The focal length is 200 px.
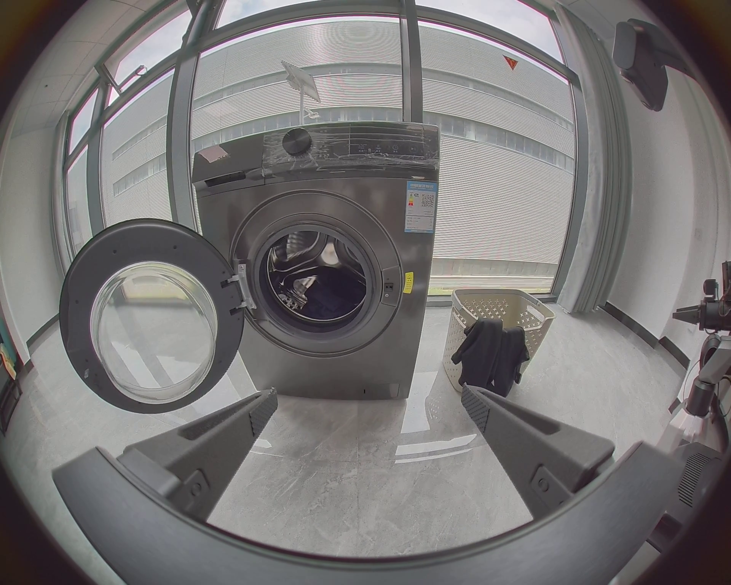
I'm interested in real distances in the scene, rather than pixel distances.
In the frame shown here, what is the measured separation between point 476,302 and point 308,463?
0.857 metres

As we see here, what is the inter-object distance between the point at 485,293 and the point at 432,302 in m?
0.561

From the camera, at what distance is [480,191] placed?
1.083 metres

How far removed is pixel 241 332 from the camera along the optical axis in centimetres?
47.8

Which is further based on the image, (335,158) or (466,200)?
(466,200)

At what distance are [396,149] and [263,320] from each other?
0.548m

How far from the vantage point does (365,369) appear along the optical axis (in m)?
0.595

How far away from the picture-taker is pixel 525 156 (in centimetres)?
95.1

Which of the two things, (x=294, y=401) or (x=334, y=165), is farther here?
(x=294, y=401)

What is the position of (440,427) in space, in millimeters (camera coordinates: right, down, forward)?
(258, 465, 564)

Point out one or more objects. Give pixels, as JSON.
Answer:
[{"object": "machine", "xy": [326, 252]}]

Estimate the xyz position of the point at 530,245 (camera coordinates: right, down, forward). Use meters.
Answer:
(1.292, -0.361, 1.235)

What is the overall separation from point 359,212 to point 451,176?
100.4 cm

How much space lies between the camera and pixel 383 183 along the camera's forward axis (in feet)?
1.219

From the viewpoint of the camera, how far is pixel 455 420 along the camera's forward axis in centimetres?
58.3

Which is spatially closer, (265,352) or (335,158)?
(335,158)

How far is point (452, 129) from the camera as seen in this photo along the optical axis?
0.914 meters

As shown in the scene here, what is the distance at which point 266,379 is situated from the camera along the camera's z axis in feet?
2.089
